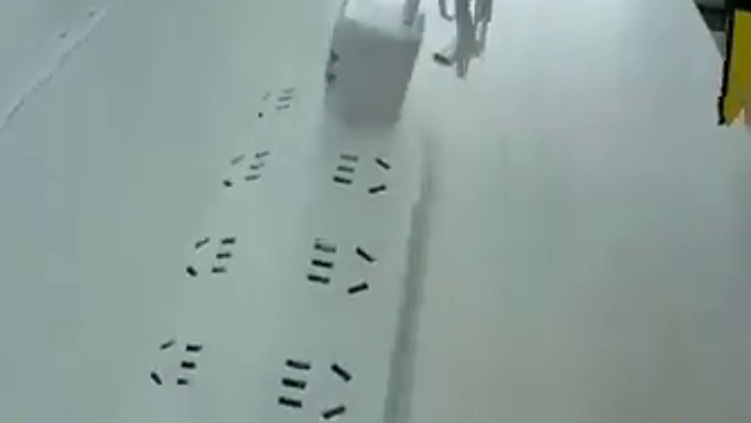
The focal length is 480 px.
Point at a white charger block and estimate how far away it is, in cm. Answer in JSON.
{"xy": [374, 46], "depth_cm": 17.3}
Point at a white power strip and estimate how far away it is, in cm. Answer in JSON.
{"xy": [268, 374], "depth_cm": 14.2}
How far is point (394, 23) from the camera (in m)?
0.171
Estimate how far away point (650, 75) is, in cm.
25.8
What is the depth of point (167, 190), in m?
0.235
